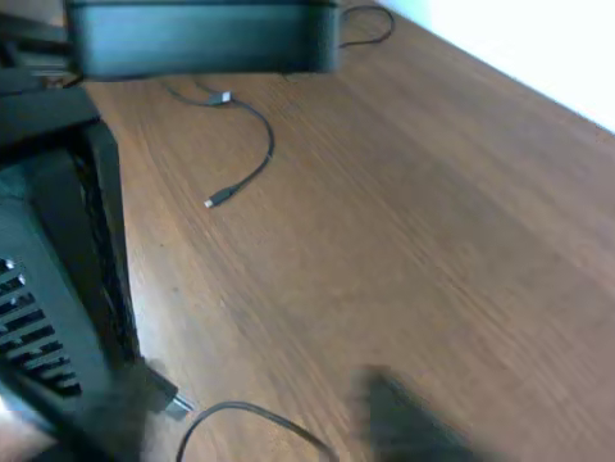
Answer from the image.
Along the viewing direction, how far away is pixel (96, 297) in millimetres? 97 millimetres
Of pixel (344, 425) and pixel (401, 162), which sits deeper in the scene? pixel (401, 162)
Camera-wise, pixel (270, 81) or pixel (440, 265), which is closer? pixel (440, 265)
